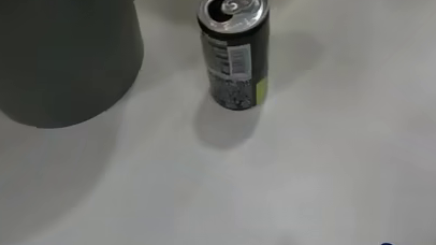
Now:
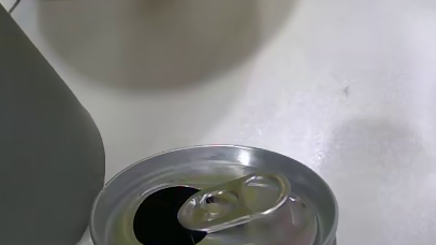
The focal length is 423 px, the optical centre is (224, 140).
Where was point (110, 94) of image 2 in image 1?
[156, 19]
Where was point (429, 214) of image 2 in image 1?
[357, 130]
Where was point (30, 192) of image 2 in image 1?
[101, 40]
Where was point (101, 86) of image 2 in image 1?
[150, 14]
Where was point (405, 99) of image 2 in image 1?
[360, 59]
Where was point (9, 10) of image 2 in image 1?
out of view
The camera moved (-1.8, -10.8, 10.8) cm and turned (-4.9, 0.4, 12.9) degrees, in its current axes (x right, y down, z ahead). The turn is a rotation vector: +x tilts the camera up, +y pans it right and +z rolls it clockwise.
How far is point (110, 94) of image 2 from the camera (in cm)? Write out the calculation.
In image 1: (156, 19)
Lens distortion: small
With the camera's turn undone = (156, 19) rotated by (4.9, -0.4, -12.9) degrees = (121, -2)
Shift in y = -2 − 94 = -96 px
Pixels from centre = -2 − 140 = -142 px
Depth = (focal length × move down − pixels from centre × move ahead) / shift = (423 × (-10.8) − (-142) × 10.8) / (-96) = (-4568.4 − (-1533.6)) / (-96) = -3034.8 / (-96) = 31.6 cm
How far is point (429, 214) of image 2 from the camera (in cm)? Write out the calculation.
In image 1: (357, 130)
Lens distortion: small
With the camera's turn undone = (357, 130) rotated by (4.9, -0.4, -12.9) degrees = (345, 65)
Shift in y = 65 − 214 = -149 px
Pixels from centre = 65 − 140 = -75 px
Depth = (focal length × move down − pixels from centre × move ahead) / shift = (423 × (-10.8) − (-75) × 10.8) / (-149) = (-4568.4 − (-810)) / (-149) = -3758.4 / (-149) = 25.2 cm
